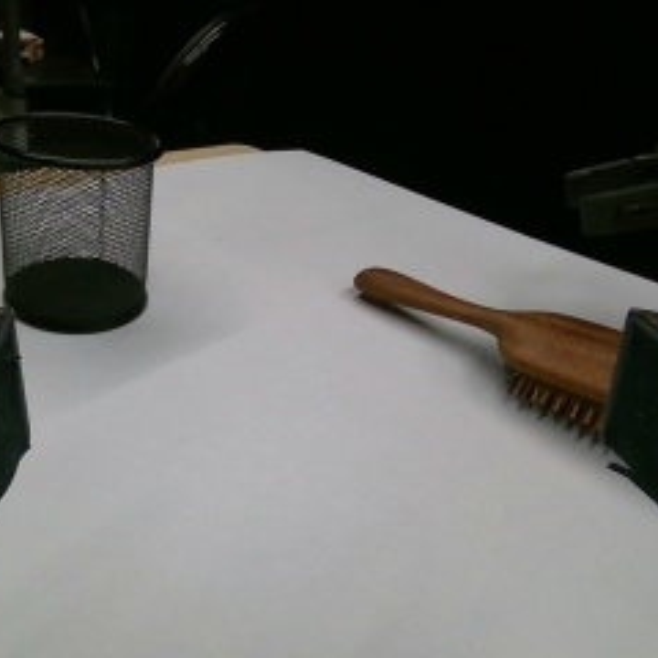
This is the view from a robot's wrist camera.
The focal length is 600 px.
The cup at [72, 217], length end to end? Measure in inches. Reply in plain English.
The length of the cup at [72, 217] is about 5.0 inches.

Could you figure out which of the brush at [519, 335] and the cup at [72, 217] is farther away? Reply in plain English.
Of the pair the brush at [519, 335] and the cup at [72, 217], the one farther out is the brush.

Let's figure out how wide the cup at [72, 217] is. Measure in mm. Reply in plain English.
The real width of the cup at [72, 217] is roughly 75 millimetres.

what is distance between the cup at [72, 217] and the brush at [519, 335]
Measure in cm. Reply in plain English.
From the cup at [72, 217] to the brush at [519, 335] it is 25.4 centimetres.

